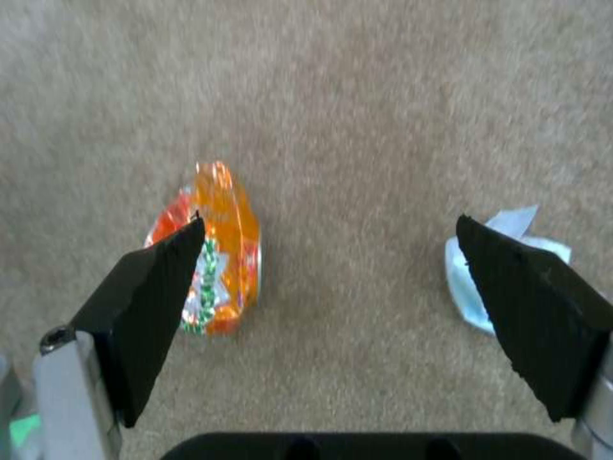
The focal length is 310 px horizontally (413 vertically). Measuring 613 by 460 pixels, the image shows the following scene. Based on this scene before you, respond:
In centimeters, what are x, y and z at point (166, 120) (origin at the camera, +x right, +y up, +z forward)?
(-13.2, 7.7, 28.8)

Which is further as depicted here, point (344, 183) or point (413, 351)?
point (344, 183)

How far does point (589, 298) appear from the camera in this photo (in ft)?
0.249

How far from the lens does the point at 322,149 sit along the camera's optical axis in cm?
28.0

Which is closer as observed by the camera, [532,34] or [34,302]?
[34,302]

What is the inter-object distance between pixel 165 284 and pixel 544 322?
10.6 centimetres

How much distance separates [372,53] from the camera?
0.319 meters

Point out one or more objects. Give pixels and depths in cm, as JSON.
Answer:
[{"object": "orange wrapper", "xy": [218, 249], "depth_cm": 21.3}]

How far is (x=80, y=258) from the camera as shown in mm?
249

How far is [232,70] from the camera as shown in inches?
12.17

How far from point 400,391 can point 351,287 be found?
65mm

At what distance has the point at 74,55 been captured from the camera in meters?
0.311

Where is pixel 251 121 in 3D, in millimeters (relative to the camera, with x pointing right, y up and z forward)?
(-53, 76, 289)

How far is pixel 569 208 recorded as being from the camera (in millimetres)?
271

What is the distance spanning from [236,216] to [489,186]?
221 mm

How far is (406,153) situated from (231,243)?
0.169 metres

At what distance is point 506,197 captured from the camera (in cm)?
27.3

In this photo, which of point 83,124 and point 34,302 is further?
point 83,124
